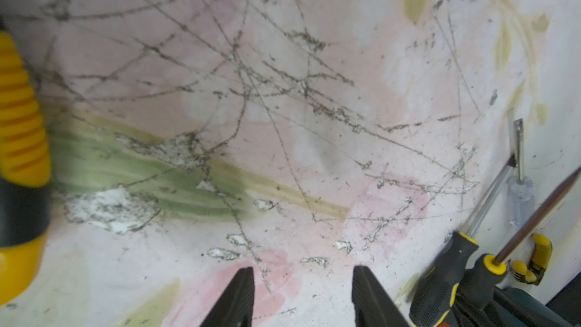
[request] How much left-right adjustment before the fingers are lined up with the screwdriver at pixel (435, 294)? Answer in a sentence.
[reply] The left-right offset of the screwdriver at pixel (435, 294) with respect to the end effector is 11.1 cm to the right.
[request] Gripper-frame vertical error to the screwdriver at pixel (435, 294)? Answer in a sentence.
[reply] On the wrist cam picture, the screwdriver at pixel (435, 294) is away from where the fingers aim, vertically, by 10.8 cm down.
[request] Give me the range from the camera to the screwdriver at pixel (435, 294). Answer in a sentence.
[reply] From the lens, the screwdriver at pixel (435, 294) is about 20.3 cm away.
